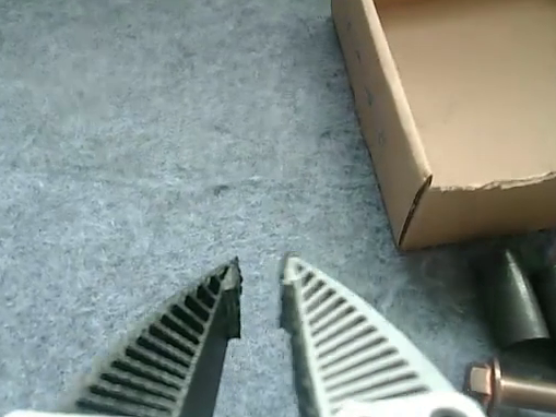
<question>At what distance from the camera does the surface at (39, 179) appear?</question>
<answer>Approx. 23.9 cm</answer>
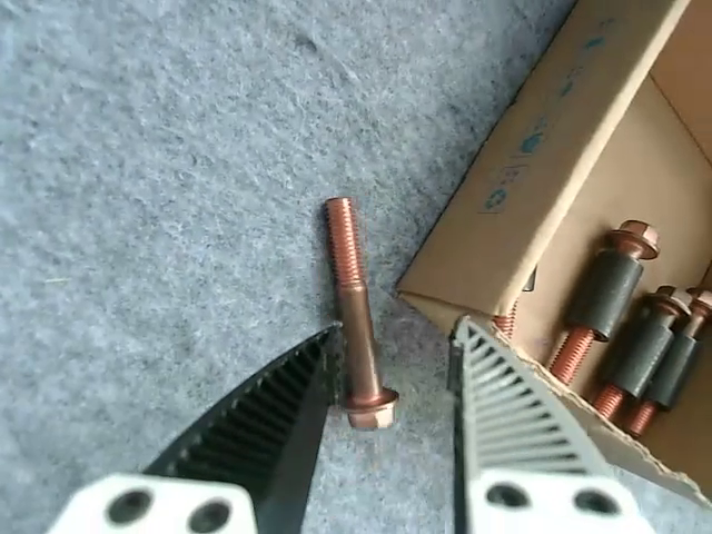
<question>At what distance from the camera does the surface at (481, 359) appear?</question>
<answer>Approx. 11.2 cm</answer>
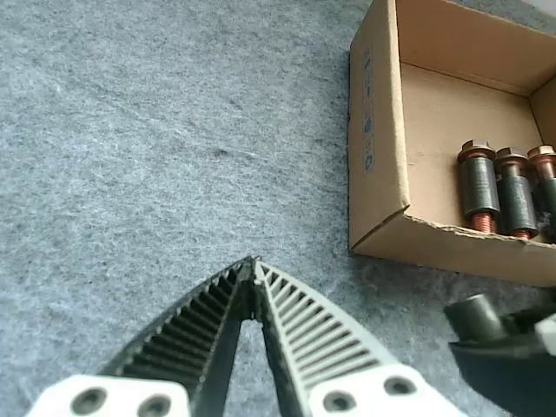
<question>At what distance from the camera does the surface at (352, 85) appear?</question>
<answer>Approx. 24.6 cm</answer>
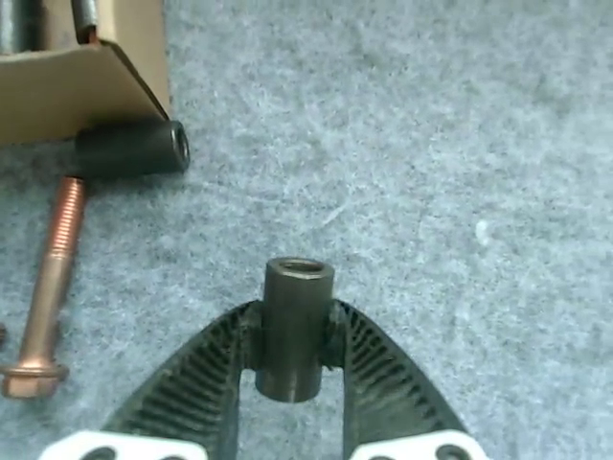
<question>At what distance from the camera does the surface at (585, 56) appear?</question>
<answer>Approx. 17.2 cm</answer>
